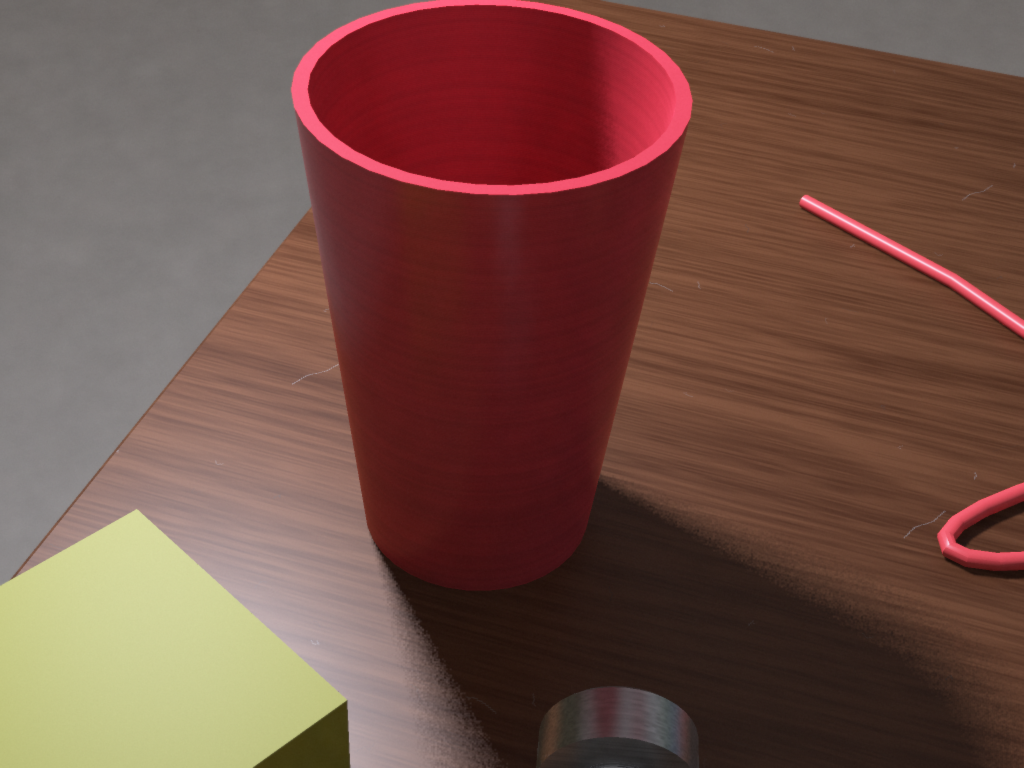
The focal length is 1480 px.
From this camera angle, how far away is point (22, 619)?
0.802 feet

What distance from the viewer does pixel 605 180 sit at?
0.256 m

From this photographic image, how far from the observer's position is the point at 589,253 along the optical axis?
0.876 ft

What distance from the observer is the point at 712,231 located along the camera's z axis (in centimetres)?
44.6

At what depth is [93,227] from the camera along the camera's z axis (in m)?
1.666

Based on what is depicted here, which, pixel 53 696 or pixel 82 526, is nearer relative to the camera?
pixel 53 696

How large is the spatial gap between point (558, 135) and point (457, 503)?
8.2 centimetres

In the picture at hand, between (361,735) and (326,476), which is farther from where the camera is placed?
(326,476)

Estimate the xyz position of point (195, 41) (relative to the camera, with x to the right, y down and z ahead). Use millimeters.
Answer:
(-430, -466, 2016)

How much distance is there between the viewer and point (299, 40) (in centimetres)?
203.1

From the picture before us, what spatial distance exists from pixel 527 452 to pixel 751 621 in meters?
0.069

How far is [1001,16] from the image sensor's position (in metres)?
2.182

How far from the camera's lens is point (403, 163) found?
0.320 metres

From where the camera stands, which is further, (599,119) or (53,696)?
(599,119)

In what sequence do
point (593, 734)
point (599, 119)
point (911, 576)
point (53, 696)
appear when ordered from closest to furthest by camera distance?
point (53, 696)
point (593, 734)
point (599, 119)
point (911, 576)

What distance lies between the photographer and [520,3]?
1.010 feet

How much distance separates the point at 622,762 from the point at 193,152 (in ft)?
5.309

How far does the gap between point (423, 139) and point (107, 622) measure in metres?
0.128

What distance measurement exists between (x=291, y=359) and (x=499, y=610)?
4.01 inches

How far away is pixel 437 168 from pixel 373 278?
59mm

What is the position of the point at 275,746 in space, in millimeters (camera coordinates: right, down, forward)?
(-36, 56, 227)

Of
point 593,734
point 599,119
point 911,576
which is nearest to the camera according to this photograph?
point 593,734

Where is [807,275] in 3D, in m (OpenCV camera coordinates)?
(0.086, -0.032, 0.431)
